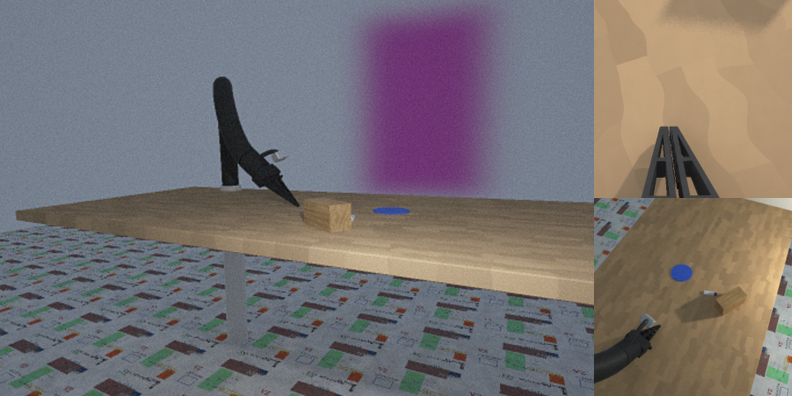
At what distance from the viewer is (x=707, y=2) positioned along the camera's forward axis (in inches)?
7.07

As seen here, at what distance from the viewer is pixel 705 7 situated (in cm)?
17.8

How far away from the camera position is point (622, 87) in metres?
0.154

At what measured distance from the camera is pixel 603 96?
152 millimetres
